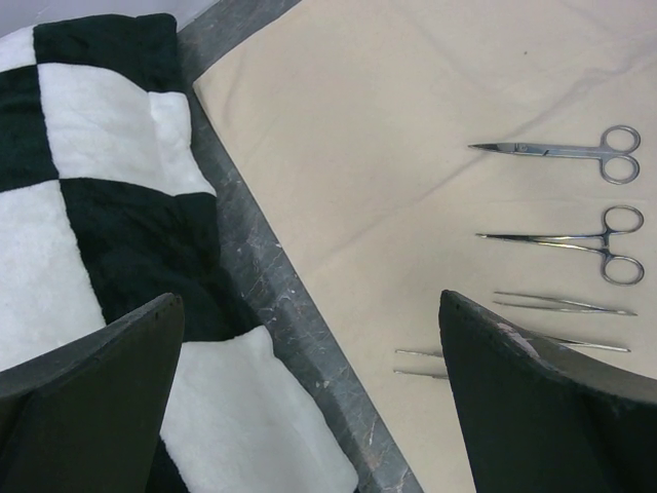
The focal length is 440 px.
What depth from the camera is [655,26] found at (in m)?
0.401

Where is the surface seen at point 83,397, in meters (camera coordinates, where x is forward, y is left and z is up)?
(0.082, 0.047, -0.029)

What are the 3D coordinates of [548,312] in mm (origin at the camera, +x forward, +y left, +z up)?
(358, -176, -53)

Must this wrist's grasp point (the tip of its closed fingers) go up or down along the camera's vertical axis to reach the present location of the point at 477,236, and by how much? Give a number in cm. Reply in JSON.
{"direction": "up", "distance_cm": 2.7}

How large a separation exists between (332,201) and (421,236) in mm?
95

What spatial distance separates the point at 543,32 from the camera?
1.412 ft

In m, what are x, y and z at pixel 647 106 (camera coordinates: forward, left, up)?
(0.382, -0.271, 0.119)

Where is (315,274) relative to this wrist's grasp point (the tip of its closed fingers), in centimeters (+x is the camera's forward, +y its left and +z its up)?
(27.4, 0.6, -0.8)

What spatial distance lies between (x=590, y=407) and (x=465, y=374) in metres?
0.056

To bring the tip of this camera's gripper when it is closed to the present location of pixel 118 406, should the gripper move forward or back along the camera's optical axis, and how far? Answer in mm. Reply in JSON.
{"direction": "back", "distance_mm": 52}

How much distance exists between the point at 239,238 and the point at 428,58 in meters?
0.269

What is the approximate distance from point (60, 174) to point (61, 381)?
11.86 inches

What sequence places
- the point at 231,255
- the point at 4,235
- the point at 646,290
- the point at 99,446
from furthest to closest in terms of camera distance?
the point at 231,255, the point at 646,290, the point at 4,235, the point at 99,446

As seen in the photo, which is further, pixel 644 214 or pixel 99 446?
pixel 644 214

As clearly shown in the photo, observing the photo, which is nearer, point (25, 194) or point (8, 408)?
point (8, 408)

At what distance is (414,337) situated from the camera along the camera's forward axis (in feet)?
1.248

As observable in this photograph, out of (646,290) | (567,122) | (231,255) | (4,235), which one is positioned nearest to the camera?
(4,235)

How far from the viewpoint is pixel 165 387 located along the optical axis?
0.419 ft

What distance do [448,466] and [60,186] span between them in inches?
14.25

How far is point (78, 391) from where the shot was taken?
8.1cm

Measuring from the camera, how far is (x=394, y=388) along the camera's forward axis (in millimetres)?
373

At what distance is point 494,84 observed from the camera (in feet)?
1.404

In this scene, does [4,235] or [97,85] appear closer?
[4,235]

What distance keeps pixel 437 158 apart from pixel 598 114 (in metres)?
0.140

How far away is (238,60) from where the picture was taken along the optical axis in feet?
1.731

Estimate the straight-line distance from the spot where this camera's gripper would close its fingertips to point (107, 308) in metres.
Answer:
0.192

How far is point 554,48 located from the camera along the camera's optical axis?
0.422 meters
